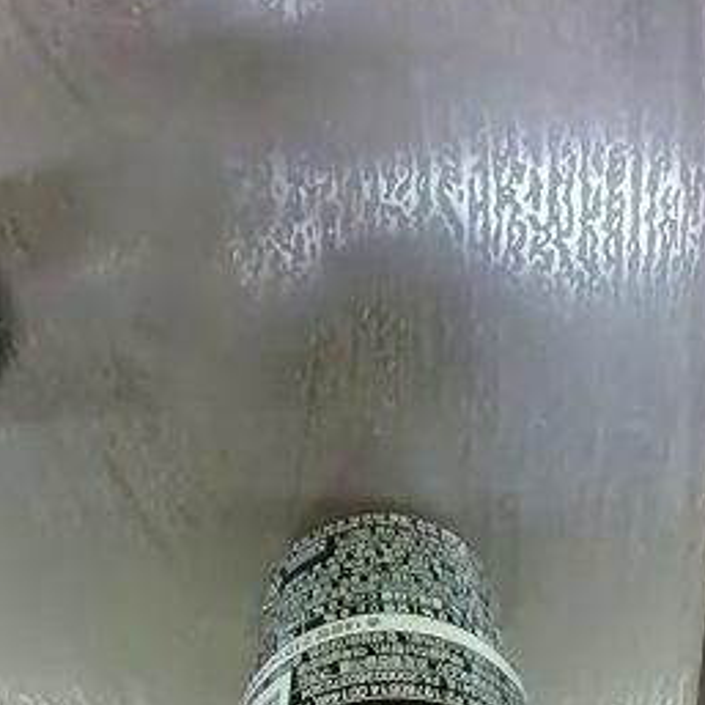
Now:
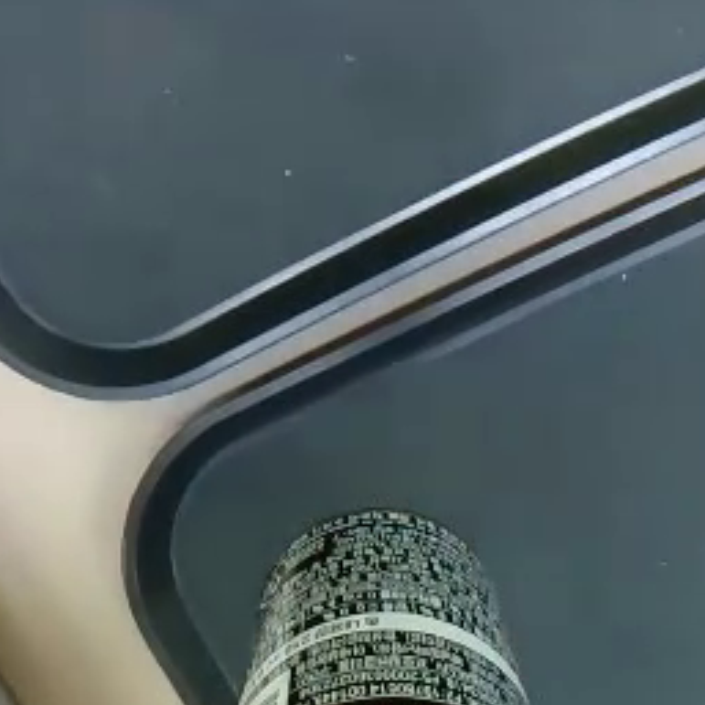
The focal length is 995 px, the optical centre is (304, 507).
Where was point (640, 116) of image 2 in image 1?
out of view
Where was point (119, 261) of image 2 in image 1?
out of view
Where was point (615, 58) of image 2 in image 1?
out of view
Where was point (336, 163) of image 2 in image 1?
out of view
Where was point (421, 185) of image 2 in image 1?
out of view
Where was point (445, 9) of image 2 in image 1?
out of view
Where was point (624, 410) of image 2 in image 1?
out of view
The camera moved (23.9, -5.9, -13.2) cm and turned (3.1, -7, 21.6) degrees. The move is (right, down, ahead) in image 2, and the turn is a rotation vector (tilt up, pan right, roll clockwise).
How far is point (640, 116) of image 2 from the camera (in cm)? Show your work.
Match in image 1: out of view, so can't triangulate
Estimated depth ≈ 26.9 cm
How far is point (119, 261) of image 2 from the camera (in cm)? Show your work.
Match in image 1: out of view, so can't triangulate
Estimated depth ≈ 29.3 cm
